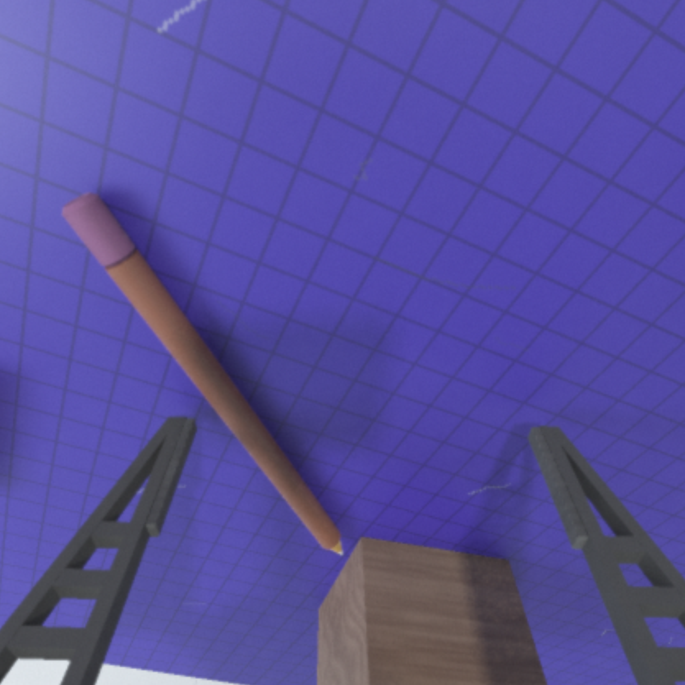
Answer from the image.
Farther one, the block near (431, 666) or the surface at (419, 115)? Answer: The block near (431, 666) is the farther one.
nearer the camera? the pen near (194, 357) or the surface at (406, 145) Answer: The surface at (406, 145) is the nearer one.
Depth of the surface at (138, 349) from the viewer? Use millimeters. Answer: The depth is 107 mm.
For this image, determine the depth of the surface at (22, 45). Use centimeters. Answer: That's 6.8 cm.
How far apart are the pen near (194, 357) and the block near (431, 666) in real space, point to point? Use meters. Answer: My estimate is 0.108 m.
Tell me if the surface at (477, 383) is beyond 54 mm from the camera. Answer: yes
